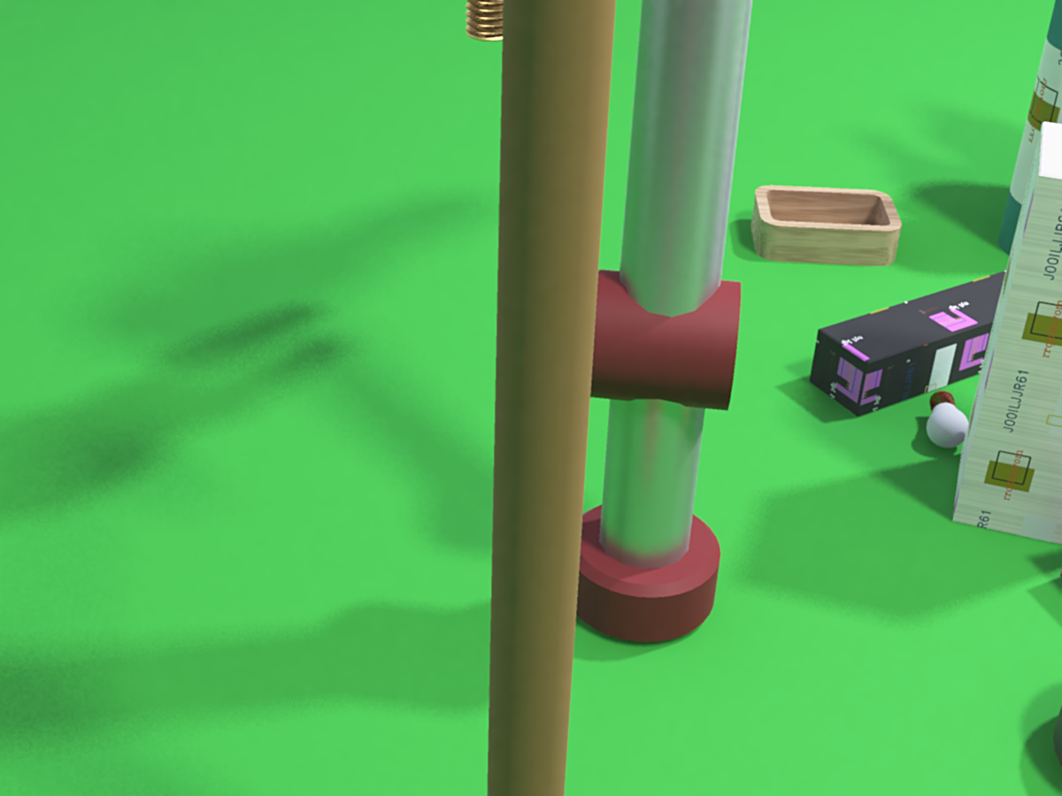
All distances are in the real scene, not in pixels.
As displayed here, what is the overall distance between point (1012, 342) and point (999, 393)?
2.9cm

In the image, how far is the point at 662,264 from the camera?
56.2 centimetres

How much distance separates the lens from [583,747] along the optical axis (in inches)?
23.36

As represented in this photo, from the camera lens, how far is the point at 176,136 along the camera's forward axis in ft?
3.675

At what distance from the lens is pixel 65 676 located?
0.619 metres

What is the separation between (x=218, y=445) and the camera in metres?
0.768

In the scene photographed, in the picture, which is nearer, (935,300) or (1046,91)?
(935,300)

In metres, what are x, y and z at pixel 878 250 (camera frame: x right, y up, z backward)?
(0.240, 0.102, -0.964)

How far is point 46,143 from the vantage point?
3.611 feet

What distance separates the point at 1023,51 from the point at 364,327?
807mm

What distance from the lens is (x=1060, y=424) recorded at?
0.683 meters

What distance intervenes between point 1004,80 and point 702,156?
0.851m

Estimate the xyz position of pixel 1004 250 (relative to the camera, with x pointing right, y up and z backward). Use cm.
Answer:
(33.7, 10.5, -99.5)

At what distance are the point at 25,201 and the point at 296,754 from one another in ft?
1.918

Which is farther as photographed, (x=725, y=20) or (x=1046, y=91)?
(x=1046, y=91)

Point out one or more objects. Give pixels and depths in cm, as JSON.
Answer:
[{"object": "box", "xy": [907, 347], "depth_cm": 80.5}]

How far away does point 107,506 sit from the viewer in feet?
2.364

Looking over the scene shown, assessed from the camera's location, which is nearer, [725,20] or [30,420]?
[725,20]
